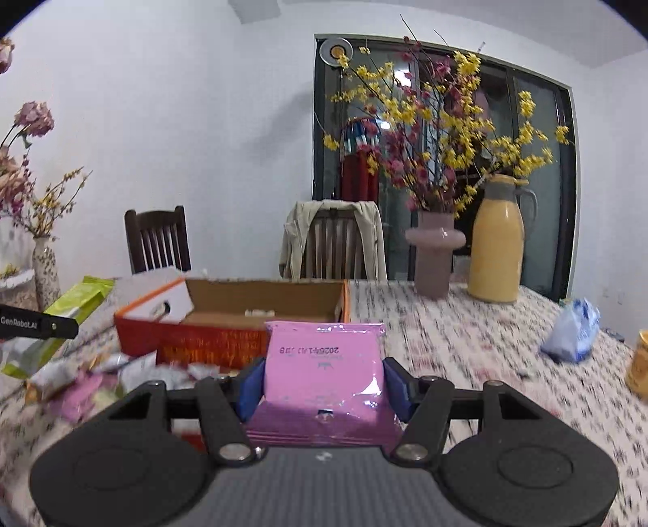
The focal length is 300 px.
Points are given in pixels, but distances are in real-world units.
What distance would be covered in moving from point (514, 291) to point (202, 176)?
5.325 feet

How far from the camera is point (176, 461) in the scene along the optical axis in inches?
1.87

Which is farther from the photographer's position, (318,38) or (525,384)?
(318,38)

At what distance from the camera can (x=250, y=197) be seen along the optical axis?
196.5cm

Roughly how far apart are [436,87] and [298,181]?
1.563 meters

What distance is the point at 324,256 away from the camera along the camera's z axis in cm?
156.5

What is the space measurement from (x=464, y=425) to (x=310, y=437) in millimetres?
224

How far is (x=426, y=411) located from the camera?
72mm

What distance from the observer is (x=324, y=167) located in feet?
6.762

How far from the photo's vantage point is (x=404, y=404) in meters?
0.099

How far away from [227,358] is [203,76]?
5.800ft

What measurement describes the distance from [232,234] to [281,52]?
1464mm

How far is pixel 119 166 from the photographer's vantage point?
2.792ft

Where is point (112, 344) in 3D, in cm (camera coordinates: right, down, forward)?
(-35.8, 8.8, 41.0)

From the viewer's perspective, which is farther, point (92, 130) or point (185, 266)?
point (185, 266)

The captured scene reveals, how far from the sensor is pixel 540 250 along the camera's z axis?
7.255 ft

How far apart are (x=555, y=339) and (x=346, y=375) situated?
17.17 inches

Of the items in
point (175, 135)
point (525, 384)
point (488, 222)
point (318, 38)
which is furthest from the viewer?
point (318, 38)

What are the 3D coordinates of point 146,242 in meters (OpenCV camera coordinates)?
(-0.718, -0.201, 1.046)

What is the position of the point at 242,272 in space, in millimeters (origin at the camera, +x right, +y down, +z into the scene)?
(-586, -139, 2075)

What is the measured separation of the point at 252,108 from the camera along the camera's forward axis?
180.2 cm

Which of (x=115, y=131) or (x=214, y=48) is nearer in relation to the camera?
(x=115, y=131)

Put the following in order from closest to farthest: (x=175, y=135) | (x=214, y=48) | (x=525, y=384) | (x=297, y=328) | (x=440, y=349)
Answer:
(x=297, y=328) → (x=525, y=384) → (x=440, y=349) → (x=175, y=135) → (x=214, y=48)
